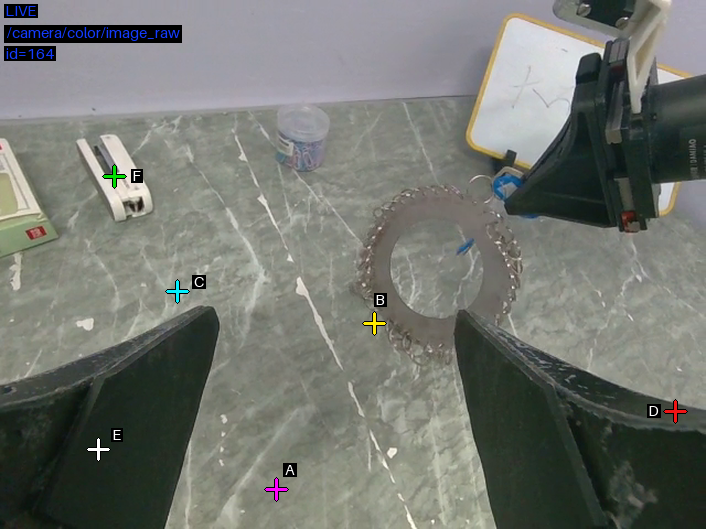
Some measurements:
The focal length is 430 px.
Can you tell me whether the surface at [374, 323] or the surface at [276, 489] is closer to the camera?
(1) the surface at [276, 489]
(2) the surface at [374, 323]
1
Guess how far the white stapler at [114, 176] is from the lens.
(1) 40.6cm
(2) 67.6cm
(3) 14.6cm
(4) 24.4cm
1
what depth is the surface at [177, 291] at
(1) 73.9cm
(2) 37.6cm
2
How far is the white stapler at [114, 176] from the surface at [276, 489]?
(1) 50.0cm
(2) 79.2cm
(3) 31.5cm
3
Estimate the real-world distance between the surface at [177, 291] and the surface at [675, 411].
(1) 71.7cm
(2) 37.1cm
2
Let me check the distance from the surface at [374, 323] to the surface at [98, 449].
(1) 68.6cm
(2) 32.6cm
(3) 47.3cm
2
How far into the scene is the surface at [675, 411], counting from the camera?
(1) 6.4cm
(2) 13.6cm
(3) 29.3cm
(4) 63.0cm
1
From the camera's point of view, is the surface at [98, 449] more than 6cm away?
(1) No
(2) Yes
2
